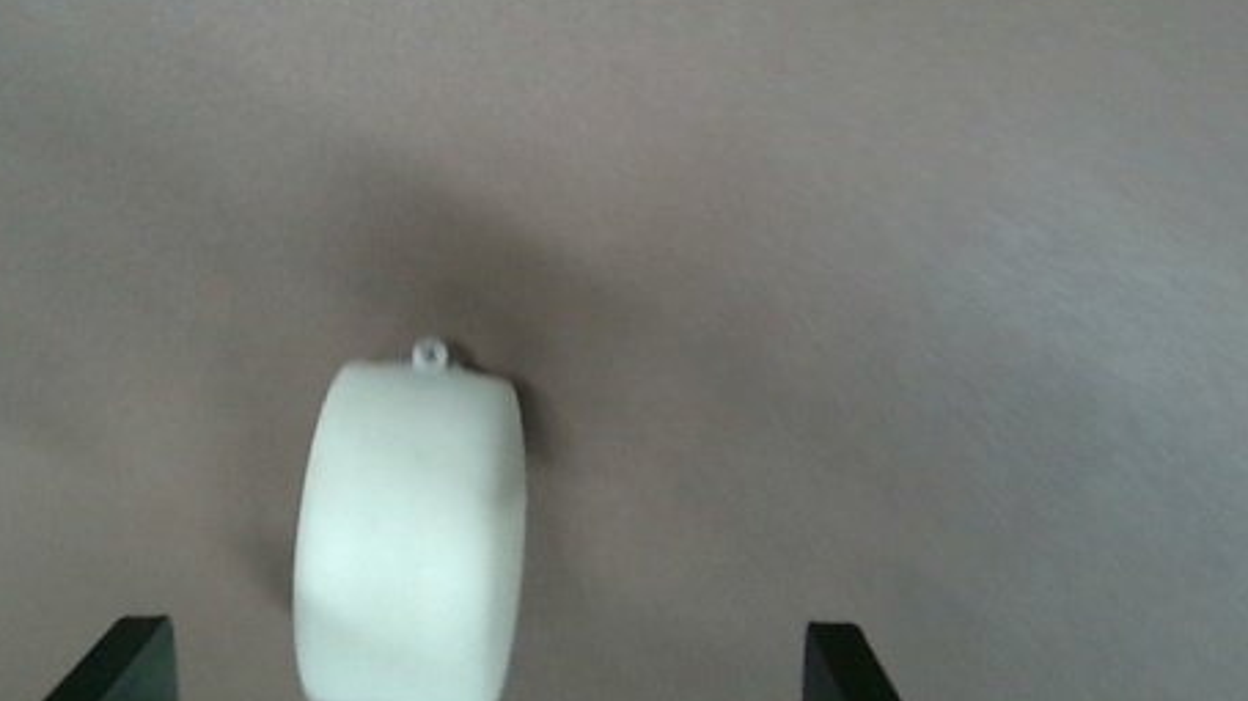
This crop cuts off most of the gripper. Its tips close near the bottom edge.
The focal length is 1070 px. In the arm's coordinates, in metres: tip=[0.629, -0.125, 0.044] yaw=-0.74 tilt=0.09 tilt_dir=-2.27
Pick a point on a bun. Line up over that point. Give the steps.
Bun: at (410, 545)
Spot straight below the gripper: (492, 653)
Gap right in the picture: about -0.011 m
Gap up in the picture: about 0.020 m
Picture right, in the arm's axes = (cos(yaw), sin(yaw)) = (cos(-0.74), sin(-0.74)) = (0.738, -0.674)
Picture up, in the arm's axes = (-sin(yaw), cos(yaw)) = (0.674, 0.738)
Move = gap right * picture right + gap up * picture up = -0.011 * (0.738, -0.674) + 0.020 * (0.674, 0.738) = (0.005, 0.022) m
New position = tip + move = (0.629, -0.125) + (0.005, 0.022) = (0.634, -0.103) m
Length of the move = sqrt(0.005^2 + 0.022^2) = 0.023 m
Lined up before the move (within 0.02 m)? 0.023 >= 0.02, so no
